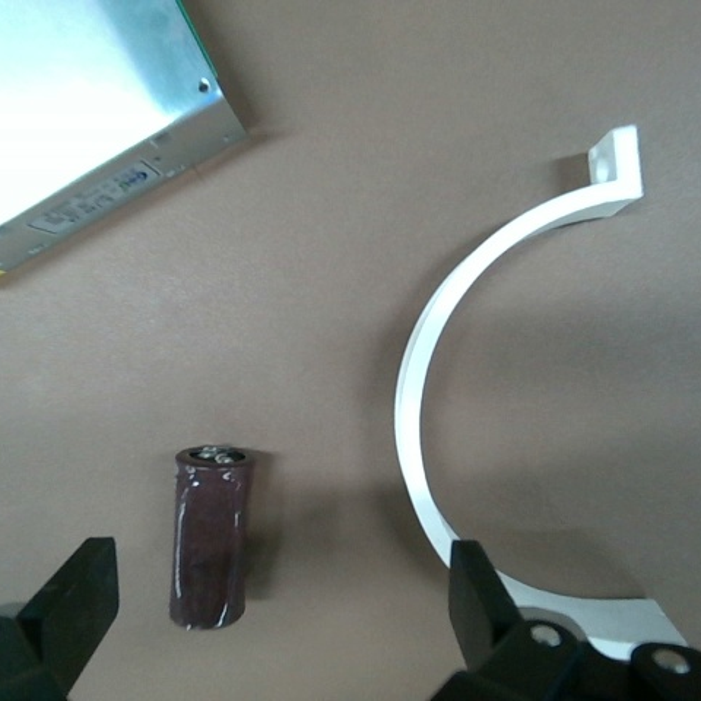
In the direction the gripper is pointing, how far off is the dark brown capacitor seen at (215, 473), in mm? The approach depth from the fingertips to the dark brown capacitor seen at (215, 473) is about 38mm.
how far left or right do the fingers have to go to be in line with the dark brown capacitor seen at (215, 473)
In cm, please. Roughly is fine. Centering the tool tip on the dark brown capacitor seen at (215, 473) calls for a sideways translation of 3cm to the left.
